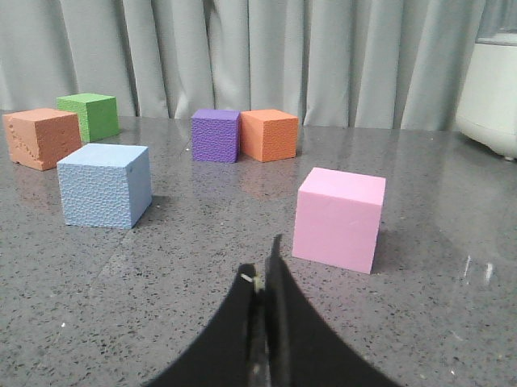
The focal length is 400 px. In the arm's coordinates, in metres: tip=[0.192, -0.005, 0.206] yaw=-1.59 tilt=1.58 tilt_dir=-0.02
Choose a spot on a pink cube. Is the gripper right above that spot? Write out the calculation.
Pink cube: pixel (339, 218)
Going straight down, the gripper lands: below the image
Gap right in the image ≈ 0.058 m
Gap up in the image ≈ 0.173 m
Image right, in the arm's axes = (cos(yaw), sin(yaw)) = (cos(-1.59), sin(-1.59)) = (-0.019, -1.000)
Image up, in the arm's axes = (-sin(yaw), cos(yaw)) = (1.000, -0.019)
Move = gap right × image right + gap up × image up = 0.058 × (-0.019, -1.000) + 0.173 × (1.000, -0.019) = (0.172, -0.061) m
New position = tip + move = (0.192, -0.005) + (0.172, -0.061) = (0.364, -0.066) m
Length of the move = √(0.172² + (-0.061)²) = 0.182 m
Lined up (within 0.02 m)? 0.182 ≥ 0.02, so no
